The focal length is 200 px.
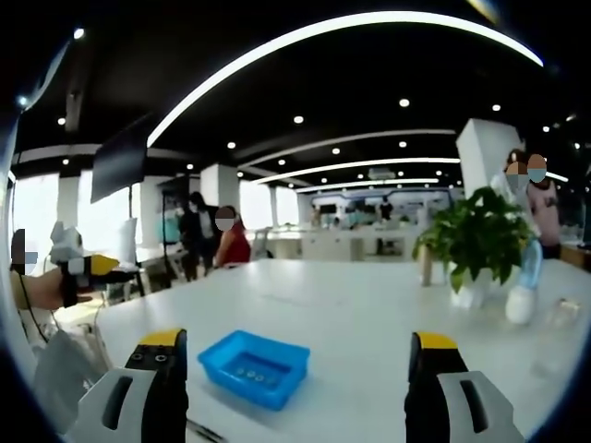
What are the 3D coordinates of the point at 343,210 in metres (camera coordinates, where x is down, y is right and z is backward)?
(-0.737, 1.315, -5.504)

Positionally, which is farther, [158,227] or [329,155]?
[329,155]

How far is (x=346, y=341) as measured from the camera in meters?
0.389

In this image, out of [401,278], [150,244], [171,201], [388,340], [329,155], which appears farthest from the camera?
[329,155]

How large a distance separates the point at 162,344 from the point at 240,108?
301.1cm

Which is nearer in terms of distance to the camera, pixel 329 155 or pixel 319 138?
pixel 319 138

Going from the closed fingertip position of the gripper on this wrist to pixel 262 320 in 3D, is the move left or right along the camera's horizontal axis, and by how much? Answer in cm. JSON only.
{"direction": "left", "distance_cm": 10.4}

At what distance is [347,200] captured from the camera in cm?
542.7

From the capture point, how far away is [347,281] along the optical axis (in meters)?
0.801

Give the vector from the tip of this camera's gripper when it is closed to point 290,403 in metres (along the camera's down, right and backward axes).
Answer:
(0.197, -0.016, -0.096)

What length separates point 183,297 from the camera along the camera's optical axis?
668mm

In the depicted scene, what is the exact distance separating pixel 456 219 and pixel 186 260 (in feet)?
8.715

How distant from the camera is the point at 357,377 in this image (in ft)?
0.879

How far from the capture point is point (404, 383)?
22.3cm

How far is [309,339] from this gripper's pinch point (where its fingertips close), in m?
0.337

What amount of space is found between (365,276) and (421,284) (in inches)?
10.67

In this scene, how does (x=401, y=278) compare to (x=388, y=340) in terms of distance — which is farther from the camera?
(x=401, y=278)

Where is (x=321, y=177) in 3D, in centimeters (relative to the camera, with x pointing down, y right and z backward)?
(-166.7, 66.8, -535.3)

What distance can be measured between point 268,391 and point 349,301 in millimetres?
455

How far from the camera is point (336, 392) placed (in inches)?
9.38

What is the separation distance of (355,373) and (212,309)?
0.487 meters

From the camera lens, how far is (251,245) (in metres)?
2.207

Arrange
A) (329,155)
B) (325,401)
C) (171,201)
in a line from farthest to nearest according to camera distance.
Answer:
(329,155) → (171,201) → (325,401)

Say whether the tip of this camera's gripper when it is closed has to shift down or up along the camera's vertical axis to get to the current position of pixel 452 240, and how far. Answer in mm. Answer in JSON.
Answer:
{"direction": "up", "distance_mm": 52}

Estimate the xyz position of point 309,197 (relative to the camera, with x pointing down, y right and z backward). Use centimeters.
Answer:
(-113.6, 34.1, -570.0)

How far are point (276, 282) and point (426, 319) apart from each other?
2.061 feet

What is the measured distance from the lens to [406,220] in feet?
14.978
